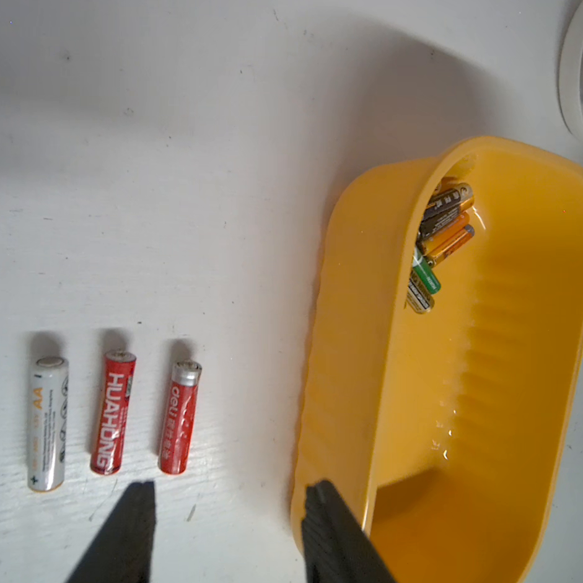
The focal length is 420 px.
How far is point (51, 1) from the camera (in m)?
0.15
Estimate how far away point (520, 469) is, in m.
0.26
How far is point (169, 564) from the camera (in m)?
0.21
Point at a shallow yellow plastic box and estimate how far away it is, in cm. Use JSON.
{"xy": [438, 397], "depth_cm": 28.6}
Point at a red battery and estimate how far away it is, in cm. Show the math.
Position in the image: (116, 360)
Endpoints: (105, 475), (121, 350)
Size in pixels = sqrt((121 - 105)^2 + (475 - 350)^2) = 126 px
Real size: about 4.9 cm
Distance from the camera = focal length * real size / size in pixels = 420 * 4.9 / 126 = 16.3 cm
